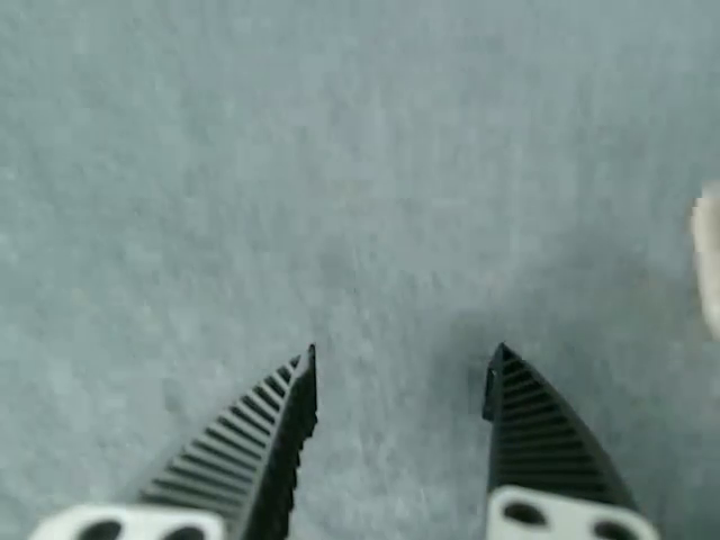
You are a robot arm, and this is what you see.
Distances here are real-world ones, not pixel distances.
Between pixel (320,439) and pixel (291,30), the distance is seven inches.
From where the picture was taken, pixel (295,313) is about eight inches away.
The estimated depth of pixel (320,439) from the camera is eight inches.
